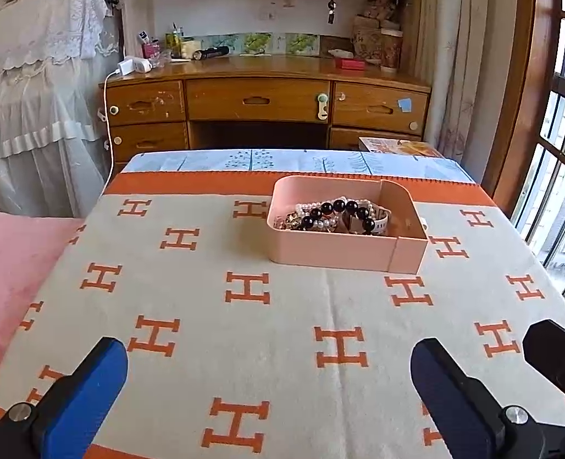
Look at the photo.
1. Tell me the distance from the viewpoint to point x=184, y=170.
0.569 metres
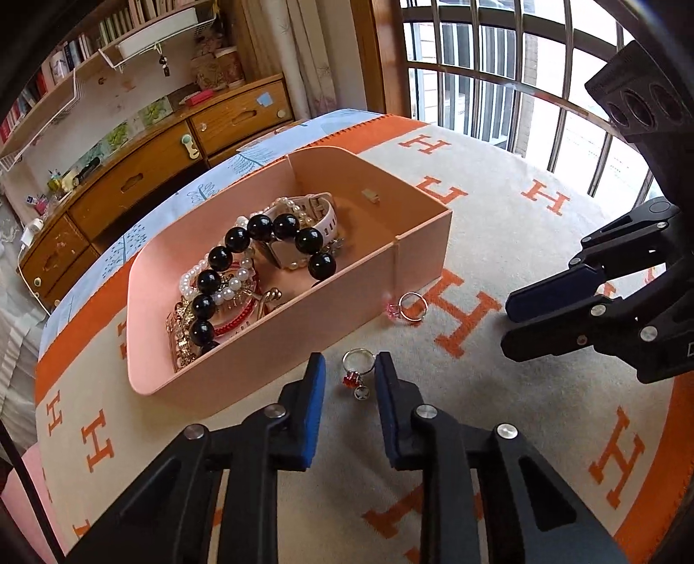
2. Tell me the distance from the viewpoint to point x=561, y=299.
0.105 metres
